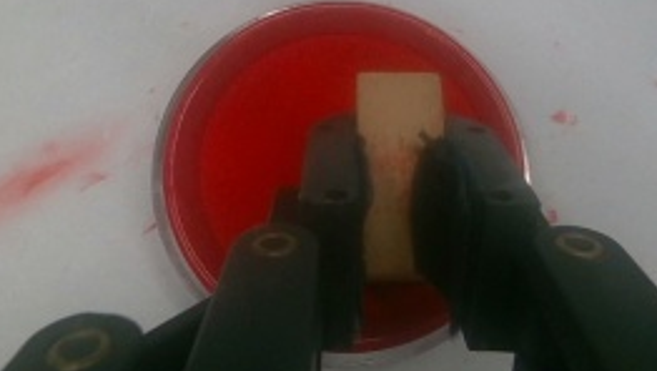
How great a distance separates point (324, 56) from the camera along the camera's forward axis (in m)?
0.121

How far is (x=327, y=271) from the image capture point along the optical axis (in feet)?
0.252

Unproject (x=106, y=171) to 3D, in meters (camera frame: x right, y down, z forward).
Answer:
(-0.050, -0.003, 0.126)

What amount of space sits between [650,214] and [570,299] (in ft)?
0.285

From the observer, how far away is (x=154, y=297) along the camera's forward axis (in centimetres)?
12.1

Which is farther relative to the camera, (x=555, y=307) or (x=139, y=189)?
(x=139, y=189)

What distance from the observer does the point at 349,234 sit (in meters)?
0.075

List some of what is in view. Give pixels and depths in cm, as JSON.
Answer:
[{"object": "small tan wooden stamp block", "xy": [397, 166], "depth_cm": 9.1}]

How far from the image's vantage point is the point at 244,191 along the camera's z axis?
0.372 feet

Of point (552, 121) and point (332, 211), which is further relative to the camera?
point (552, 121)

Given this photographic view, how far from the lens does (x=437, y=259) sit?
3.48 inches

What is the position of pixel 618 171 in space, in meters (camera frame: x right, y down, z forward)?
(0.072, -0.003, 0.133)

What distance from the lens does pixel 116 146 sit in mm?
128

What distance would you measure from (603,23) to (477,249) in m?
0.101

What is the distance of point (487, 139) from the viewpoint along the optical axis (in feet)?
0.289

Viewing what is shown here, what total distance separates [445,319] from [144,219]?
0.070 m

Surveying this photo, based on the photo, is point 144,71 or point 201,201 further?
point 144,71

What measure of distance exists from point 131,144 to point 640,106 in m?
0.128
